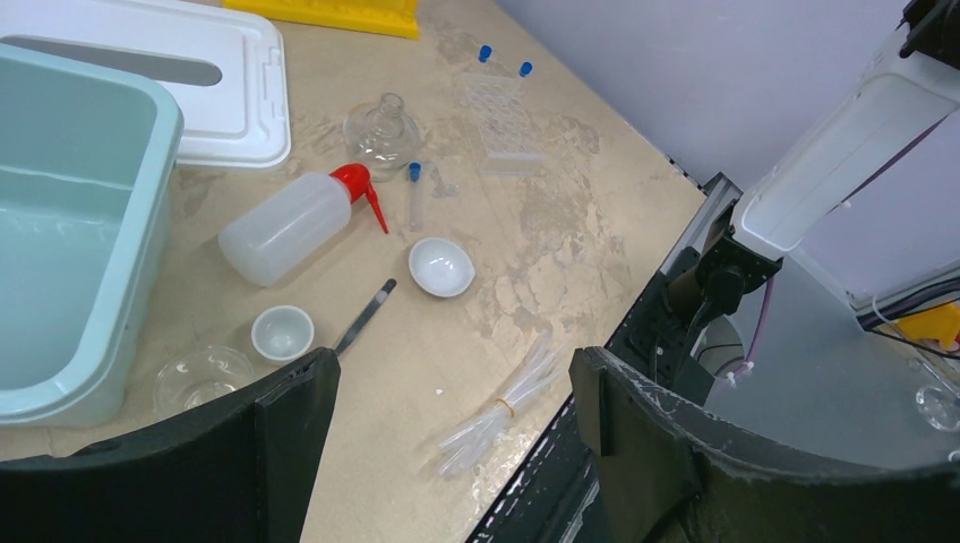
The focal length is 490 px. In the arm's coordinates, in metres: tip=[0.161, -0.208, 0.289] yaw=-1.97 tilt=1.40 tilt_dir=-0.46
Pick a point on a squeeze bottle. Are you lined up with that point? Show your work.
Squeeze bottle: at (268, 240)
Going straight down, the gripper lands at: (346, 488)
Gap right in the image ≈ -0.094 m
Gap up in the image ≈ 0.171 m
Image right, in the arm's axes = (cos(yaw), sin(yaw)) = (cos(-1.97), sin(-1.97)) = (-0.389, -0.921)
Image up, in the arm's axes = (-sin(yaw), cos(yaw)) = (0.921, -0.389)
Move = gap right × image right + gap up × image up = -0.094 × (-0.389, -0.921) + 0.171 × (0.921, -0.389) = (0.194, 0.020) m
New position = tip + move = (0.161, -0.208) + (0.194, 0.020) = (0.355, -0.188) m
Length of the move = √(0.194² + 0.020²) = 0.195 m
Lined up (within 0.02 m)? 0.195 ≥ 0.02, so no
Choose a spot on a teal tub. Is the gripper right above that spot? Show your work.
Teal tub: at (91, 119)
Going straight down, the gripper lands at: (346, 488)
Gap right in the image ≈ -0.210 m
Gap up in the image ≈ 0.196 m
Image right, in the arm's axes = (cos(yaw), sin(yaw)) = (cos(-1.97), sin(-1.97)) = (-0.389, -0.921)
Image up, in the arm's axes = (-sin(yaw), cos(yaw)) = (0.921, -0.389)
Move = gap right × image right + gap up × image up = -0.210 × (-0.389, -0.921) + 0.196 × (0.921, -0.389) = (0.262, 0.117) m
New position = tip + move = (0.161, -0.208) + (0.262, 0.117) = (0.423, -0.091) m
Length of the move = √(0.262² + 0.117²) = 0.287 m
Lined up (within 0.02 m)? 0.287 ≥ 0.02, so no
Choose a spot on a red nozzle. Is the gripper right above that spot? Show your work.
Red nozzle: at (351, 174)
Going straight down, the gripper lands at: (346, 488)
Gap right in the image ≈ -0.042 m
Gap up in the image ≈ 0.264 m
Image right, in the arm's axes = (cos(yaw), sin(yaw)) = (cos(-1.97), sin(-1.97)) = (-0.389, -0.921)
Image up, in the arm's axes = (-sin(yaw), cos(yaw)) = (0.921, -0.389)
Move = gap right × image right + gap up × image up = -0.042 × (-0.389, -0.921) + 0.264 × (0.921, -0.389) = (0.259, -0.064) m
New position = tip + move = (0.161, -0.208) + (0.259, -0.064) = (0.420, -0.272) m
Length of the move = √(0.259² + (-0.064)²) = 0.267 m
Lined up (within 0.02 m)? 0.267 ≥ 0.02, so no
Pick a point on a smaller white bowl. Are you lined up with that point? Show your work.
Smaller white bowl: at (442, 266)
Going straight down, the gripper lands at: (346, 488)
Gap right in the image ≈ 0.059 m
Gap up in the image ≈ 0.205 m
Image right, in the arm's axes = (cos(yaw), sin(yaw)) = (cos(-1.97), sin(-1.97)) = (-0.389, -0.921)
Image up, in the arm's axes = (-sin(yaw), cos(yaw)) = (0.921, -0.389)
Move = gap right × image right + gap up × image up = 0.059 × (-0.389, -0.921) + 0.205 × (0.921, -0.389) = (0.166, -0.134) m
New position = tip + move = (0.161, -0.208) + (0.166, -0.134) = (0.327, -0.342) m
Length of the move = √(0.166² + (-0.134)²) = 0.213 m
Lined up (within 0.02 m)? 0.213 ≥ 0.02, so no
